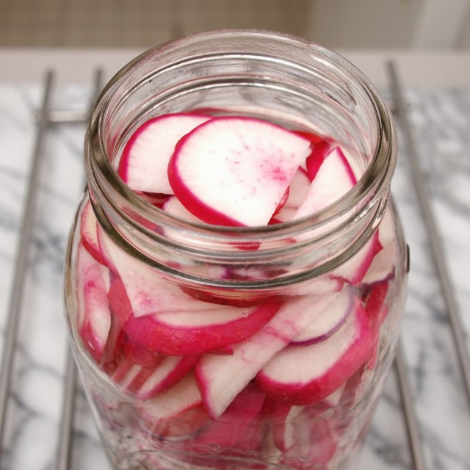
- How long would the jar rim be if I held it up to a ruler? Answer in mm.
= 79
